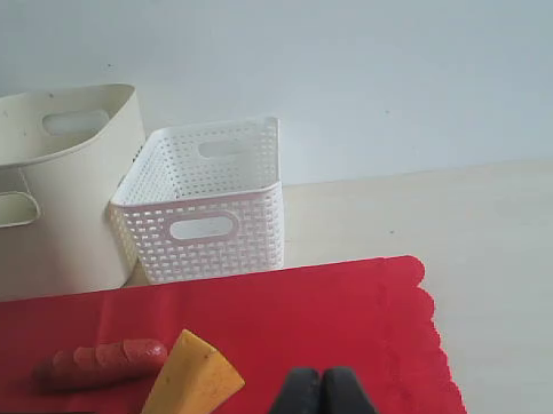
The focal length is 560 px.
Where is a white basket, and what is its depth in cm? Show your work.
Position in the image: (198, 205)
Edge pixels: (113, 210), (280, 193)
Size in the image = √((280 − 113)² + (210 − 193)²) = 168 px
Actual size ≈ 14.0 cm
Distance = focal length × actual size ÷ size in the image = 560 × 14.0 ÷ 168 = 46.7 cm
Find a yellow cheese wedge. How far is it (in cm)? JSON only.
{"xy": [196, 380], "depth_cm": 36.0}
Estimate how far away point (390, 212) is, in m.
0.603
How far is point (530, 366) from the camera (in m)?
0.390
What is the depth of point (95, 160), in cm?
46.8
